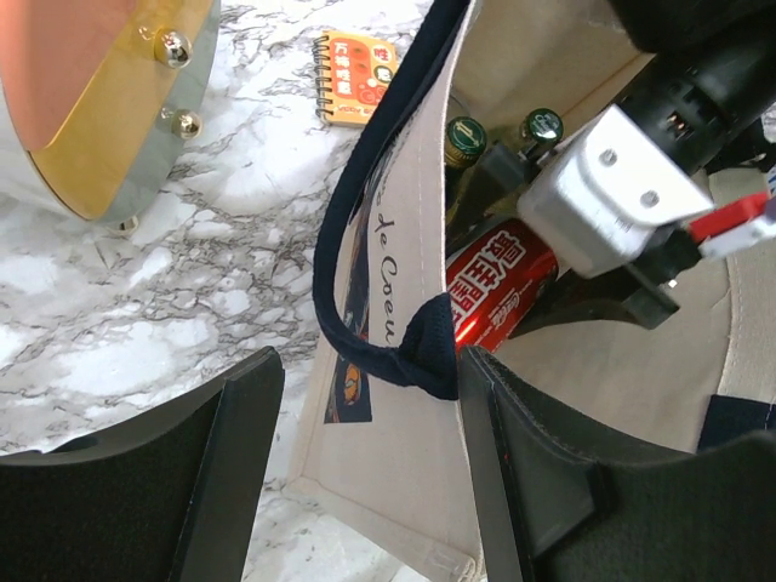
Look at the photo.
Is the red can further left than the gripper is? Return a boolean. false
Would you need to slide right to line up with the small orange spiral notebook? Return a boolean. false
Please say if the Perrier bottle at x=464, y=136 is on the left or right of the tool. right
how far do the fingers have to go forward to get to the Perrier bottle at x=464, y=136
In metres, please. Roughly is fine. 0.16 meters
